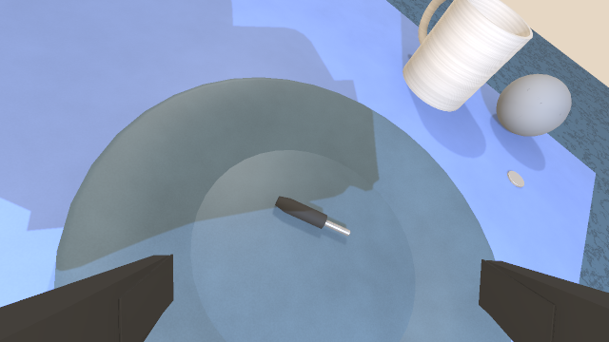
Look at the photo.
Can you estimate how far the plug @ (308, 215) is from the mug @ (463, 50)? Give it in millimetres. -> 221
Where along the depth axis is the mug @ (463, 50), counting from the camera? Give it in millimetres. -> 293
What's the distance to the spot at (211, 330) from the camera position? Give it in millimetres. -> 149
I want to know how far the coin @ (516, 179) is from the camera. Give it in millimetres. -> 317
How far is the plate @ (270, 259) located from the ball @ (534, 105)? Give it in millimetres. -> 310
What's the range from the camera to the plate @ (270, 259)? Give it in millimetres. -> 179
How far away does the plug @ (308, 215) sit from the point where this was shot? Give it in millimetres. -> 194
